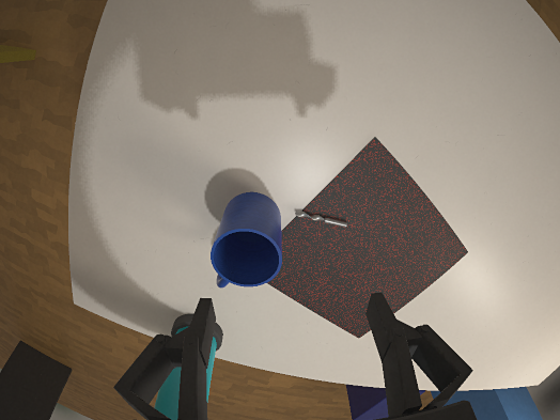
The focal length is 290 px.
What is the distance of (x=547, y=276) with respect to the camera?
0.426 meters

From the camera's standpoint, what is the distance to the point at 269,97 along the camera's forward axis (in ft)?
0.957

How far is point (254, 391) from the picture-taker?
197.1cm

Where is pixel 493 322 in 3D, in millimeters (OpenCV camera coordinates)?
(478, 243, 476)

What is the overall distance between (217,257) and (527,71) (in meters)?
0.480

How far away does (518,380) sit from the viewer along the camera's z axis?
67.7 cm

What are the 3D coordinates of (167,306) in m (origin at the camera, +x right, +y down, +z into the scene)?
(-0.186, 0.157, 0.425)

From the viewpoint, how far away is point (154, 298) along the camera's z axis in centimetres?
41.8

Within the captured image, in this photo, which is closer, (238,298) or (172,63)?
(172,63)

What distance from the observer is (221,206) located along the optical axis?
34.8 cm

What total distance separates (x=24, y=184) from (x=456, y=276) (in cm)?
192.2

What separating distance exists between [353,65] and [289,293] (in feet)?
1.043

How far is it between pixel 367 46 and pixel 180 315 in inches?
18.60

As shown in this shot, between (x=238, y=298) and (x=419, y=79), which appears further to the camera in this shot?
(x=238, y=298)

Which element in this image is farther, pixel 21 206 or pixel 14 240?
pixel 14 240

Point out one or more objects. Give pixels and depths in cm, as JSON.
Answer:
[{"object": "mug", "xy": [245, 248], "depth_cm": 35.1}]

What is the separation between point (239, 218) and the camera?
280 millimetres

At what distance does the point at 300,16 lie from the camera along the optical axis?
252mm
